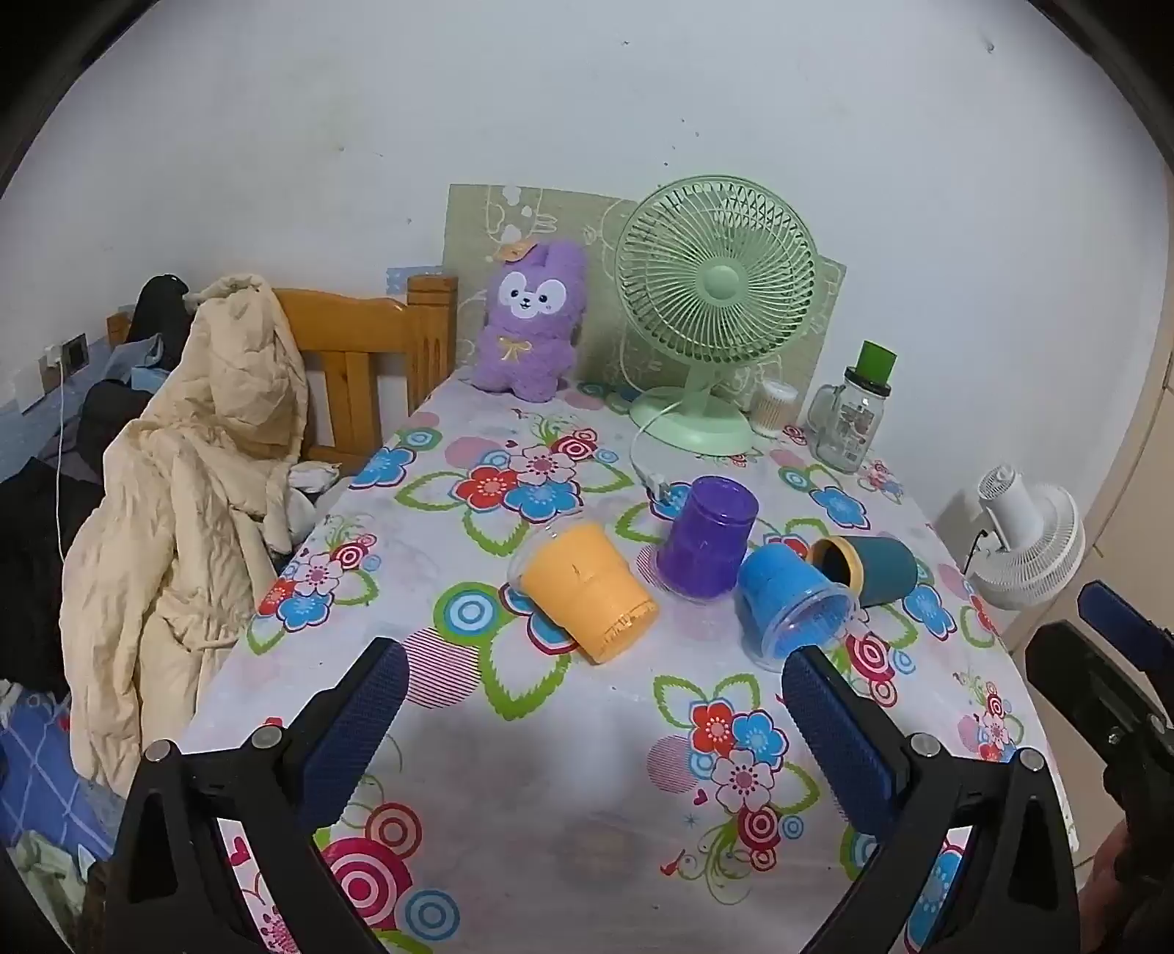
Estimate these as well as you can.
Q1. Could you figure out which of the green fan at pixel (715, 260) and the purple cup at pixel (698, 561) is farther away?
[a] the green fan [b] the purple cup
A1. [a] the green fan

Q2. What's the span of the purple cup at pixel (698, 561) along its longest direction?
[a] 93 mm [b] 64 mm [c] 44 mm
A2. [a] 93 mm

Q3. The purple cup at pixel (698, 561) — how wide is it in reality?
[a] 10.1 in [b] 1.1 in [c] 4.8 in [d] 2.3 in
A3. [d] 2.3 in

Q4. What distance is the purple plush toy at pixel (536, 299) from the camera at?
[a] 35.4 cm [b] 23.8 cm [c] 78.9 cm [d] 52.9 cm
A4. [d] 52.9 cm

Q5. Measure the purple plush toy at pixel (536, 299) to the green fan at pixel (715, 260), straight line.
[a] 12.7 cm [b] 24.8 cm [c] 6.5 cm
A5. [b] 24.8 cm

